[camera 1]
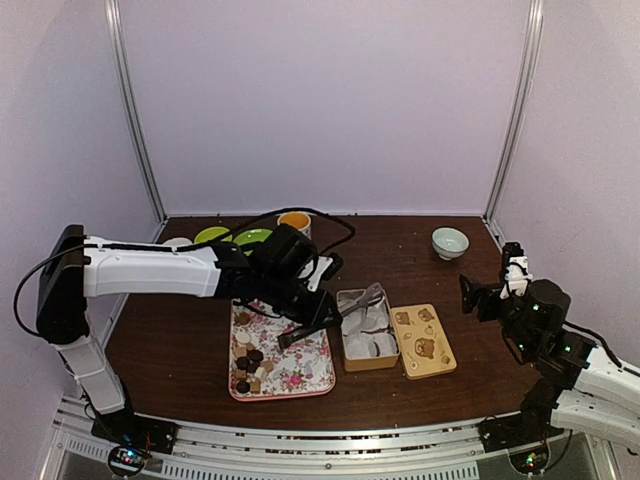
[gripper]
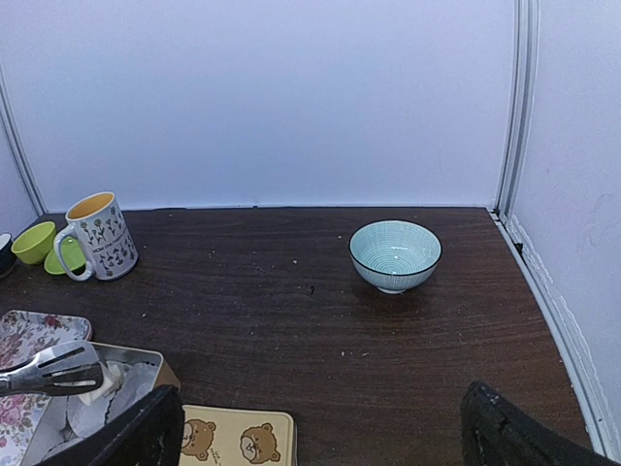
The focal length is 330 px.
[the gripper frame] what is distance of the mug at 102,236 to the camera 0.415 metres
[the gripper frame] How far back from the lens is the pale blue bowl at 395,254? 0.420 metres
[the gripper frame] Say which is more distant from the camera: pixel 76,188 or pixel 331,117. Pixel 76,188
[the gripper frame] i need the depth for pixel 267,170 0.604 metres
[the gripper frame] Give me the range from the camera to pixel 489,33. 0.416 metres
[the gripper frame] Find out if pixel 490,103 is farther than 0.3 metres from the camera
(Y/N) Y
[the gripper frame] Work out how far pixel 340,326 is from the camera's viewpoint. 0.362 metres
